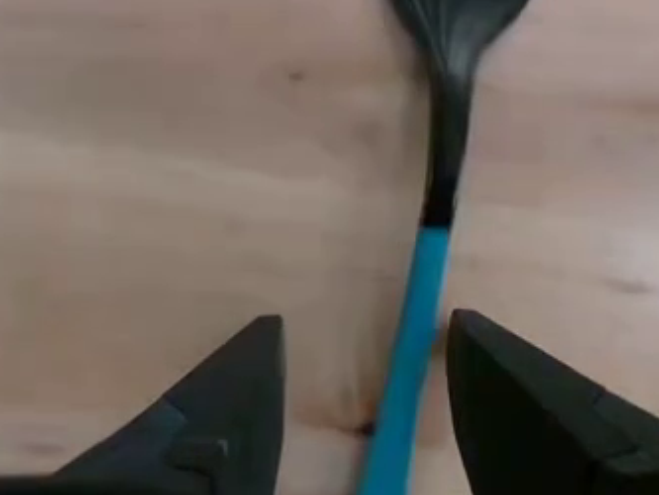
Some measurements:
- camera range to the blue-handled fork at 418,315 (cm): 11.4
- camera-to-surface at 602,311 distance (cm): 12.6
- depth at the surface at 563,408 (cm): 7.0
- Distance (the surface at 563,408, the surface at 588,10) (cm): 7.5
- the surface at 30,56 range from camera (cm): 9.8
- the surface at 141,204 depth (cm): 10.6
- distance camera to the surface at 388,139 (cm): 11.1
